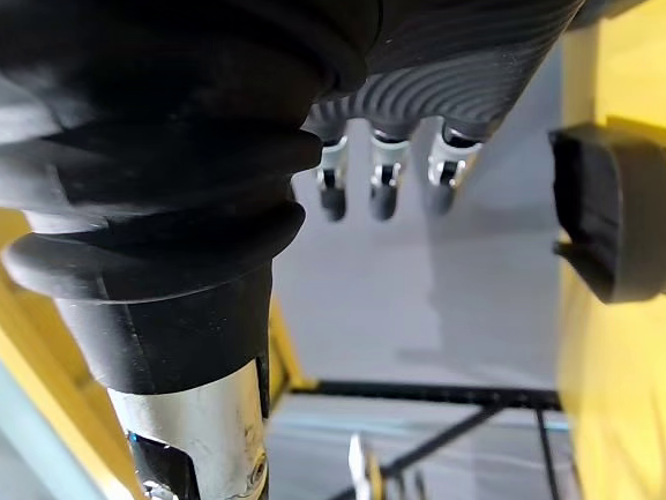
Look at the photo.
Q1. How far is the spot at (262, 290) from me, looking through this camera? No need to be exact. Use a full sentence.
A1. From the viewpoint of this photo, the spot at (262, 290) is 8 centimetres away.

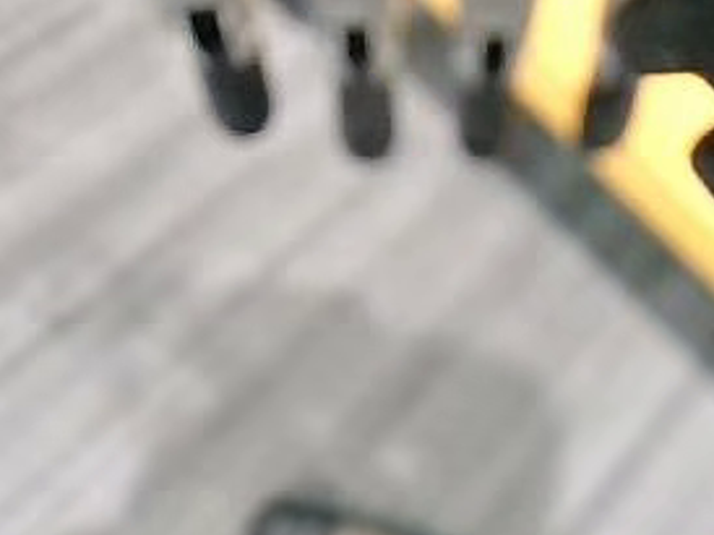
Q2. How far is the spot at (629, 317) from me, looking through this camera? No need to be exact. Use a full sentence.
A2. From the viewpoint of this photo, the spot at (629, 317) is 65 centimetres away.

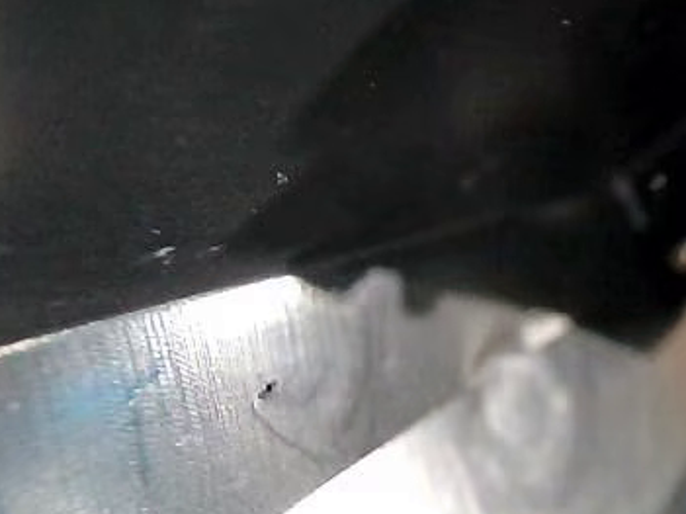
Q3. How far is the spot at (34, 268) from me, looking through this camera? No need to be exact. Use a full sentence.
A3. From the viewpoint of this photo, the spot at (34, 268) is 7 centimetres away.

